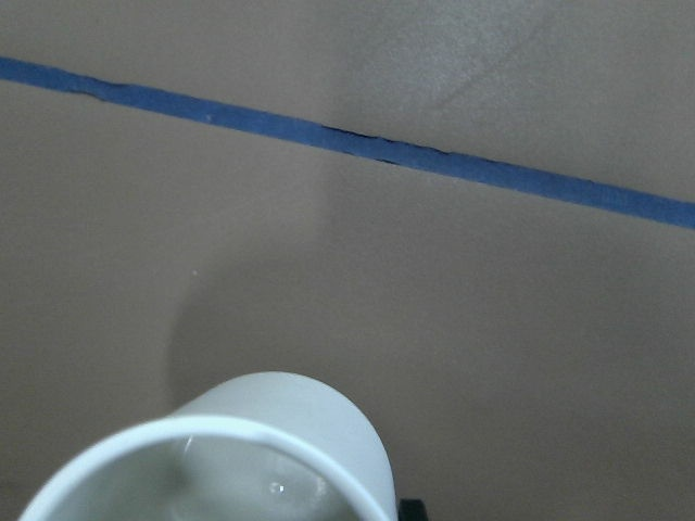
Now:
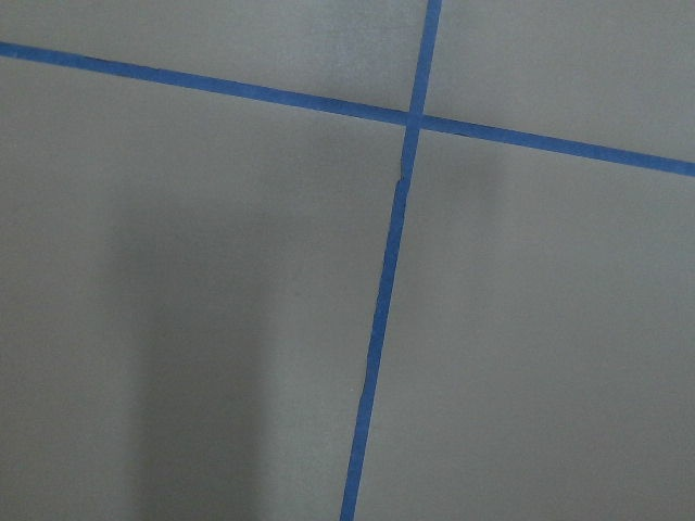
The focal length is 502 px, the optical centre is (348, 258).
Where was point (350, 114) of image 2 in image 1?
out of view
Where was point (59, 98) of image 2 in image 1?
[277, 195]
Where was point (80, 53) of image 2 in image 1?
[320, 121]
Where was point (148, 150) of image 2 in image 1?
[426, 295]
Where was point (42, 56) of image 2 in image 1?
[256, 124]
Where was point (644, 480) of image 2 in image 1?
out of view
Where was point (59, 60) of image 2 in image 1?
[283, 131]
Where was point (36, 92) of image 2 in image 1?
[240, 184]
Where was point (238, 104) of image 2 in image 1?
[596, 222]
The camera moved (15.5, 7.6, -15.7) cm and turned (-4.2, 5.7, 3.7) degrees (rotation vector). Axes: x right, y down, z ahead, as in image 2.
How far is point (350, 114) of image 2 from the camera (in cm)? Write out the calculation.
Match in image 1: out of view, so can't triangulate
Estimated depth ≈ 36.3 cm
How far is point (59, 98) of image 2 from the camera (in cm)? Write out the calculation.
Match in image 1: (277, 195)
Lens distortion: small
Without the rotation = (277, 195) rotated by (4.2, -5.7, -3.7) degrees = (219, 162)
Disparity in x = 219 − 59 = 160 px
Pixels from centre = 219 − 348 = -129 px
Depth = (focal length × move right − pixels from centre × move ahead) ÷ disparity = (502 × 15.5 − (-129) × (-15.7)) ÷ 160 = (7781 − 2025.3) ÷ 160 = 5755.7 ÷ 160 = 36.0 cm
